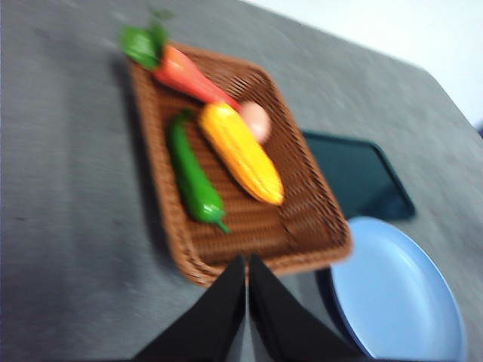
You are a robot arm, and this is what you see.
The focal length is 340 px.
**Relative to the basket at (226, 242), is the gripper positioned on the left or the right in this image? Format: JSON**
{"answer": "right"}

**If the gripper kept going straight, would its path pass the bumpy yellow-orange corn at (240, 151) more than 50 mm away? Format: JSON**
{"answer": false}

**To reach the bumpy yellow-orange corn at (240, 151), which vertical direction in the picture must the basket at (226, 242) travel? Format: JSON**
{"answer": "up"}

